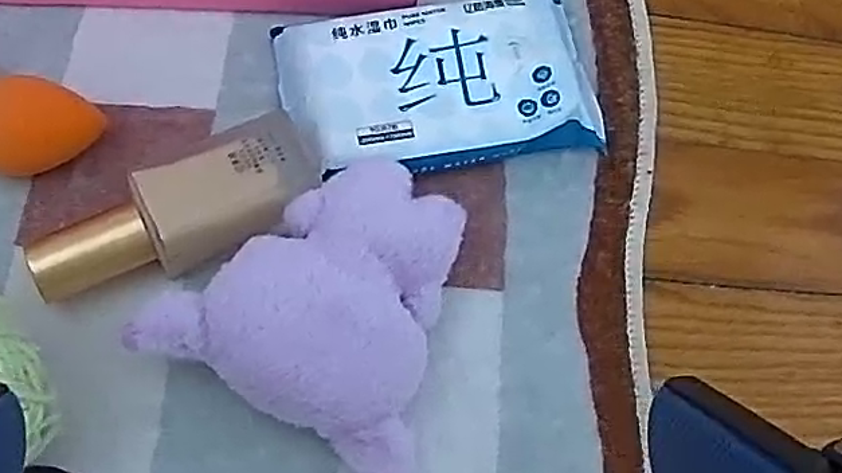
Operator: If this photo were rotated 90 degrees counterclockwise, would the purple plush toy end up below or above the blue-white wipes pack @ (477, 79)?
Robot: below
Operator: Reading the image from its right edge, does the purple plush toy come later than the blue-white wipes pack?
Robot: yes
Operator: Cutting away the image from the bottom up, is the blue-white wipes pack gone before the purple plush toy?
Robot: no
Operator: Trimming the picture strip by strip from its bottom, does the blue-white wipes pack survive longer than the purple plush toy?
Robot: yes
